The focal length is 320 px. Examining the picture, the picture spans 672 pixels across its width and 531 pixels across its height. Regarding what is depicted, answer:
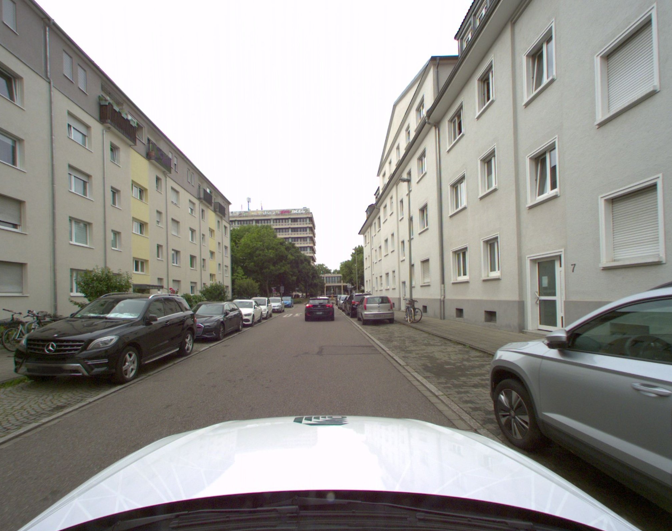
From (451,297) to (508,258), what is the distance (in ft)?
16.2

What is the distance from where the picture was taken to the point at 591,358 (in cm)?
242

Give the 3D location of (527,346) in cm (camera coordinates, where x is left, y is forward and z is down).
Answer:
(-181, 315, 76)

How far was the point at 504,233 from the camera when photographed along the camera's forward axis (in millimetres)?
11481

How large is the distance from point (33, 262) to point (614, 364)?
772 inches

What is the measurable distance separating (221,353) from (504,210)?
10.2m

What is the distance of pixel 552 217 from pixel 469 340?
399 centimetres

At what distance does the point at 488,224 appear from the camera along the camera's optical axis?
41.1 ft

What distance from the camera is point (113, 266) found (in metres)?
19.7

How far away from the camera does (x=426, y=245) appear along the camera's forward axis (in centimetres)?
1896

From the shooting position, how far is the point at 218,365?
24.0ft

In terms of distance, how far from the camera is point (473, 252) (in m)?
13.6

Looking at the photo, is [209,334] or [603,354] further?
[209,334]

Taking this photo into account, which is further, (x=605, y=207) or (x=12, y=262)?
(x=12, y=262)

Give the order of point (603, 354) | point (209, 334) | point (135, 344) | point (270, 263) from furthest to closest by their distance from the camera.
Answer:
point (270, 263)
point (209, 334)
point (135, 344)
point (603, 354)

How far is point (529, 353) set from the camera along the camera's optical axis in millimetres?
3076

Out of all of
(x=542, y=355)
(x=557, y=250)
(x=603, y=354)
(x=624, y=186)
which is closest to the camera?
(x=603, y=354)

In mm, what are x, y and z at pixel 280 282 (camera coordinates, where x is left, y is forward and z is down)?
(12321, 70331, 3846)

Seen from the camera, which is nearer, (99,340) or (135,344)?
(99,340)

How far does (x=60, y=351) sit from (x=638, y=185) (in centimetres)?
1134

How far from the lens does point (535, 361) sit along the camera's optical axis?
2.98m

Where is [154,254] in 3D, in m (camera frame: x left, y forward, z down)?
(14.39, 24.90, -0.84)

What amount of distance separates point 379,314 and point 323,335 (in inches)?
186
